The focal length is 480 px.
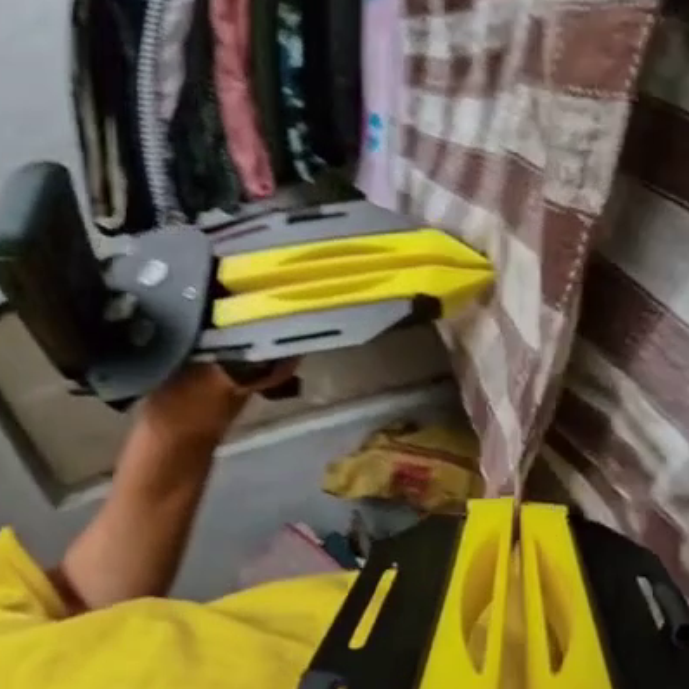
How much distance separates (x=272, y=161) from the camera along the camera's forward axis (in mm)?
629

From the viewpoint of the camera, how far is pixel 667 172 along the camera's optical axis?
12.3 cm

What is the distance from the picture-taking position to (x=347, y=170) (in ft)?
2.150

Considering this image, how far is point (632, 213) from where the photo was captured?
0.140 metres

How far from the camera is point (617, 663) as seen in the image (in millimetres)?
54

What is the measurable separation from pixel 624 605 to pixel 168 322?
0.189 metres

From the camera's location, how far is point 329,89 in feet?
1.924

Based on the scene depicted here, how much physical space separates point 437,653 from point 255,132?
63.0 cm

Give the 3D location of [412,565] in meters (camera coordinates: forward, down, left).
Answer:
(0.087, 0.042, -0.012)

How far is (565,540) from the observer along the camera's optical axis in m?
0.085

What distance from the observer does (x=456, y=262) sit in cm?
20.4

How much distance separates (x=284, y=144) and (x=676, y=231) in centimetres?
57.0

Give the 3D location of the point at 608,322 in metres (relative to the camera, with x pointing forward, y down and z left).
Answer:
(0.153, -0.012, -0.089)

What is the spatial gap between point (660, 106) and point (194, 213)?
605mm

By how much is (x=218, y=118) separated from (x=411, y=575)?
2.055ft

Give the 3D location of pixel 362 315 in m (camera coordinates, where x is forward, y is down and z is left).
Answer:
(0.190, -0.011, -0.007)

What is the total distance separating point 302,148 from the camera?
62.5cm

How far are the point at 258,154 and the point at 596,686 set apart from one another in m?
0.646
